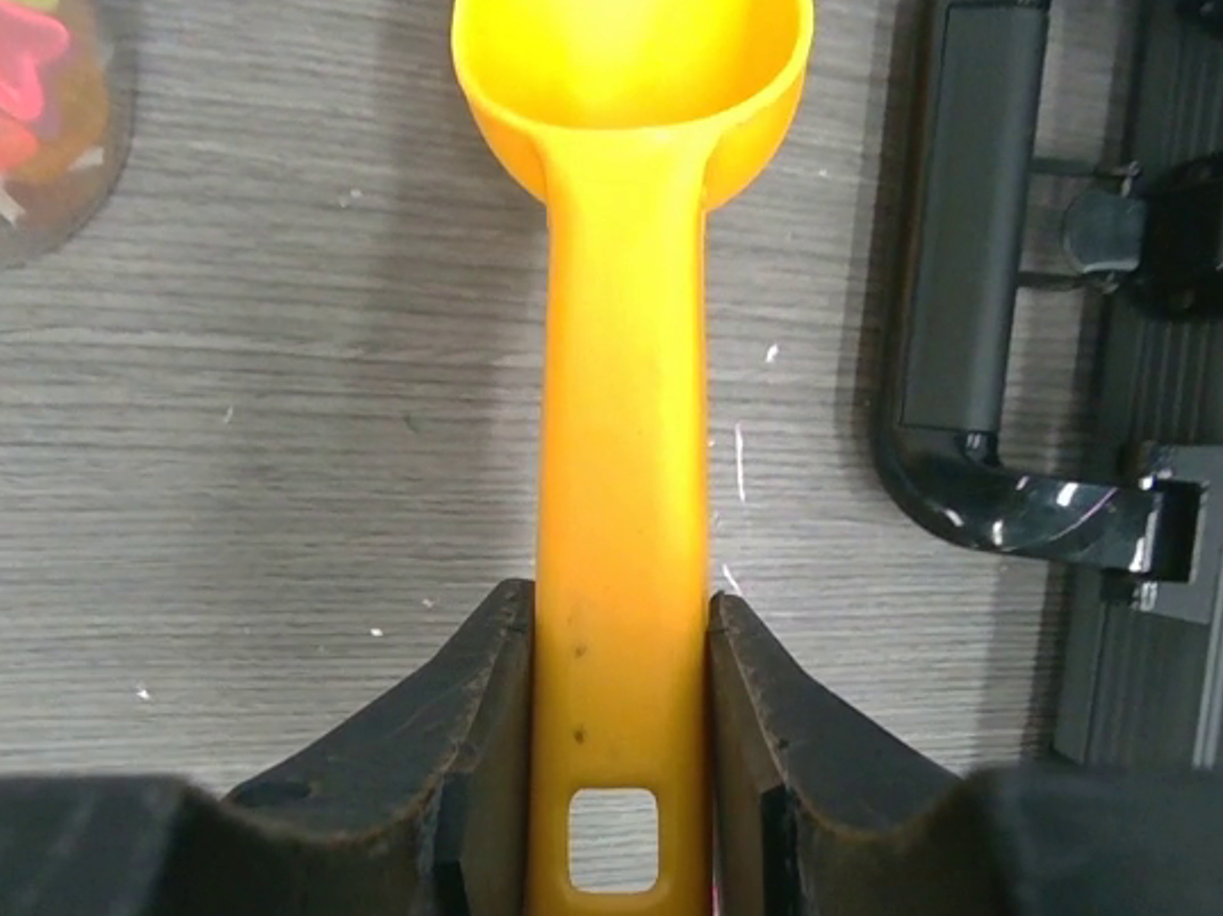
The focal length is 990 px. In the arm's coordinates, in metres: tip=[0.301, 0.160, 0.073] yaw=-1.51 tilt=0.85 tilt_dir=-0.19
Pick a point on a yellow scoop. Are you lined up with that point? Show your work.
Yellow scoop: at (631, 39)
Spot straight below the gripper: (623, 617)
Error right in the picture ≈ 0.007 m
Error up in the picture ≈ 0.093 m
Picture right, in the arm's axes = (cos(yaw), sin(yaw)) = (cos(-1.51), sin(-1.51)) = (0.061, -0.998)
Picture up, in the arm's axes = (-sin(yaw), cos(yaw)) = (0.998, 0.061)
Move = error right * picture right + error up * picture up = 0.007 * (0.061, -0.998) + 0.093 * (0.998, 0.061) = (0.093, -0.001) m
Goal = tip + move = (0.301, 0.160) + (0.093, -0.001) = (0.394, 0.159) m
Distance to move = sqrt(0.093^2 + (-0.001)^2) = 0.093 m
Lined up (within 0.02 m)? 0.093 >= 0.02, so no
